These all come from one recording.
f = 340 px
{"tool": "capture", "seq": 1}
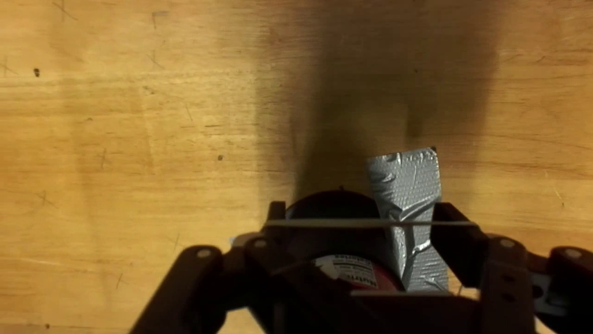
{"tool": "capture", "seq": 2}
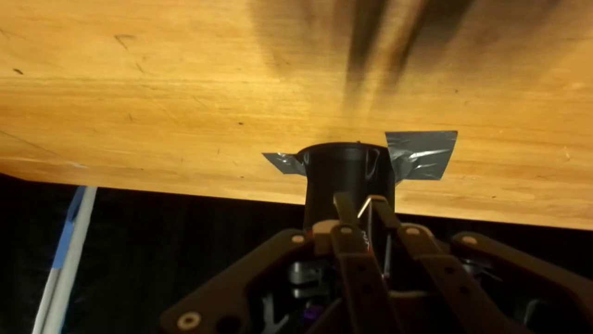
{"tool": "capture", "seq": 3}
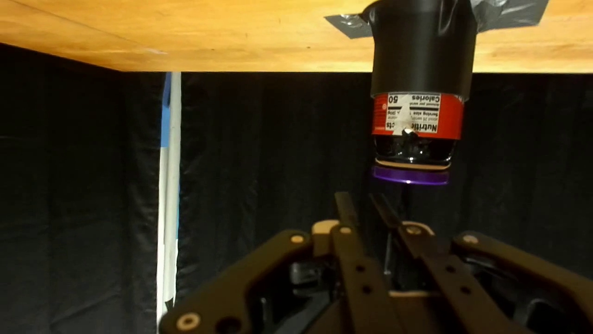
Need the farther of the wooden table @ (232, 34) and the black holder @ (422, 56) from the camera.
The wooden table.
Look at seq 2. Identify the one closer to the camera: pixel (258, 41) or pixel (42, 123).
Pixel (258, 41), I think.
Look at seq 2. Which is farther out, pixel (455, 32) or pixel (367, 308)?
Pixel (455, 32), it's more distant.
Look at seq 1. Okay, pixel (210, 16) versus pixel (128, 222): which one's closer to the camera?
Should be pixel (210, 16).
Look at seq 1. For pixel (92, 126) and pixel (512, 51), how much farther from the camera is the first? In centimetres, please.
Something like 3.6 centimeters.
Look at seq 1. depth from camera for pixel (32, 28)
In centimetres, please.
Approximately 23.8 centimeters.
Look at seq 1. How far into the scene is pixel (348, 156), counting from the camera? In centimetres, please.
Roughly 24.9 centimeters.
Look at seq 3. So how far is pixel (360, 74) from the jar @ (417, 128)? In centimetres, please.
My estimate is 39.6 centimeters.
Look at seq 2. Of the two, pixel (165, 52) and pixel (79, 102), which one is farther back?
Pixel (79, 102), it's more distant.
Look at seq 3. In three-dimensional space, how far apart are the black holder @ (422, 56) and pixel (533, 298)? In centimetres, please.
Close to 20.2 centimeters.
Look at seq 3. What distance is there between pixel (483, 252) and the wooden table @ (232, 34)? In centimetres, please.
About 35.9 centimeters.
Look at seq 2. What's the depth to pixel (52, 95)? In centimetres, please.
I'd estimate 24.4 centimeters.
